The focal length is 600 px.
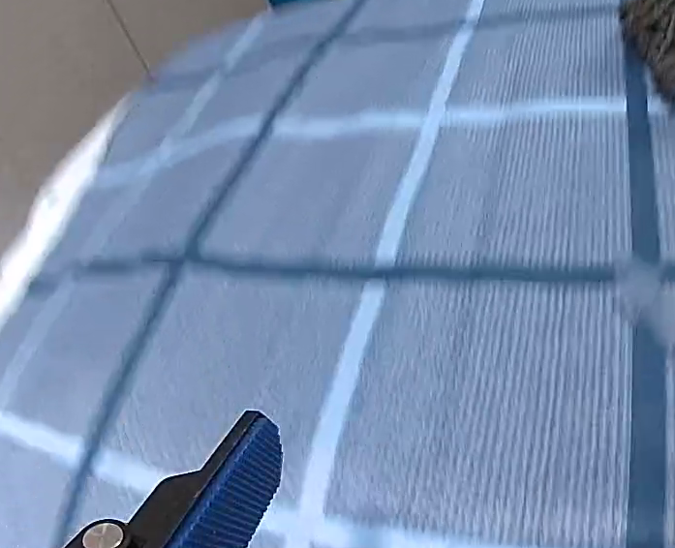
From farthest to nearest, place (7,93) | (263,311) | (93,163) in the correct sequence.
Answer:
(7,93), (93,163), (263,311)

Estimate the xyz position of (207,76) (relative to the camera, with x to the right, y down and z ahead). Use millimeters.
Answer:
(-116, -162, 482)

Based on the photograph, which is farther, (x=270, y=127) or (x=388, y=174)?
(x=270, y=127)

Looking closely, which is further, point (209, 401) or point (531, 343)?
point (209, 401)

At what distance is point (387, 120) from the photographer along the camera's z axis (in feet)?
1.063

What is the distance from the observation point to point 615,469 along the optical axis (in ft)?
0.510

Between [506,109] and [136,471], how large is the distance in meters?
0.246

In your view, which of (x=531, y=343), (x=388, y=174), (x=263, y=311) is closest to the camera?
(x=531, y=343)

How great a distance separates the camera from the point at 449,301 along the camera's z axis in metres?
0.225

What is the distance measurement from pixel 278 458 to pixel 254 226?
0.649ft

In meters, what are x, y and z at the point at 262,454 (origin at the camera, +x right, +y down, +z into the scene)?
(-0.016, 0.035, 0.112)

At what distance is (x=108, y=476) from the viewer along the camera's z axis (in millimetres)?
234

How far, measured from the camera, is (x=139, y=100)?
522 mm

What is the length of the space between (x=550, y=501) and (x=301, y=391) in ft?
0.334

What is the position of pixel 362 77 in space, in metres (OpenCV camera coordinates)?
(0.013, -0.125, 0.370)

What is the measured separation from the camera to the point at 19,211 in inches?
51.08

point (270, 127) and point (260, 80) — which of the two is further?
point (260, 80)

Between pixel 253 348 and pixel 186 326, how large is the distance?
0.044 metres

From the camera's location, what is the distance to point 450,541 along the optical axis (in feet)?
0.539

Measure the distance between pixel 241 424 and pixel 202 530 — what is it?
2.9 centimetres

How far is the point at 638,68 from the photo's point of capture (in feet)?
0.898

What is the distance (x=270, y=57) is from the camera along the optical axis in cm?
45.3

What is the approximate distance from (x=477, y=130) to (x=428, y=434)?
6.42 inches
